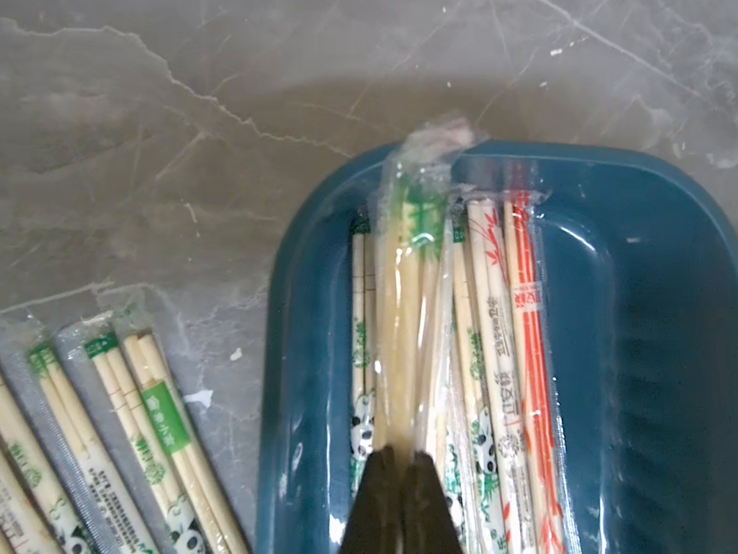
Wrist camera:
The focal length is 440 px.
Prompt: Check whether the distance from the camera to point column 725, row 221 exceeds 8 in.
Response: No

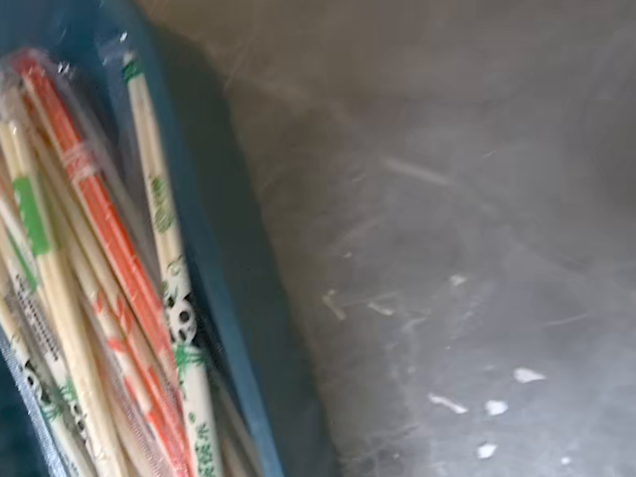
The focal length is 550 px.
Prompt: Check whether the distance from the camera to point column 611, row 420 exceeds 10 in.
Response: No

